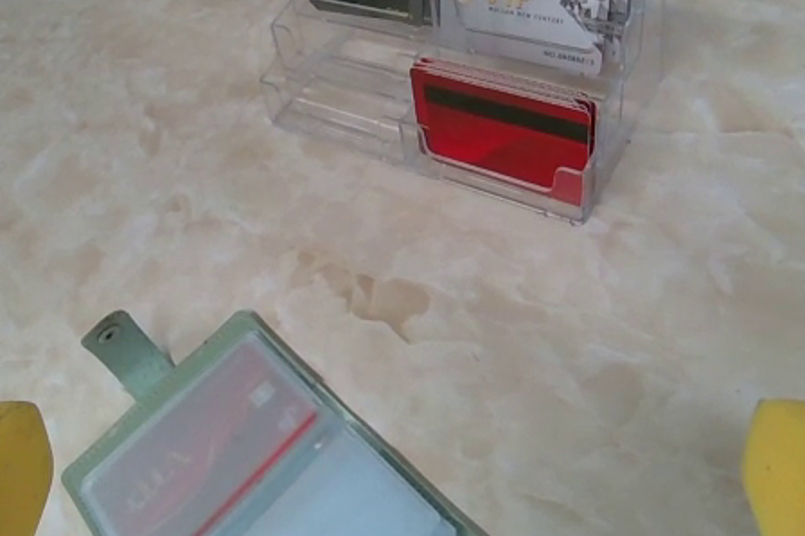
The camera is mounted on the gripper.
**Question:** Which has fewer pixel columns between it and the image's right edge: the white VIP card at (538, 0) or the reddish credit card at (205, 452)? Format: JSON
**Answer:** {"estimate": "the white VIP card"}

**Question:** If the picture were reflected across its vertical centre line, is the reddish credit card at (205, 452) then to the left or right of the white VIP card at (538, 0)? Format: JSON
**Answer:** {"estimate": "right"}

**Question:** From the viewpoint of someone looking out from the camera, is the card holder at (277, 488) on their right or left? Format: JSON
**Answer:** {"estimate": "left"}

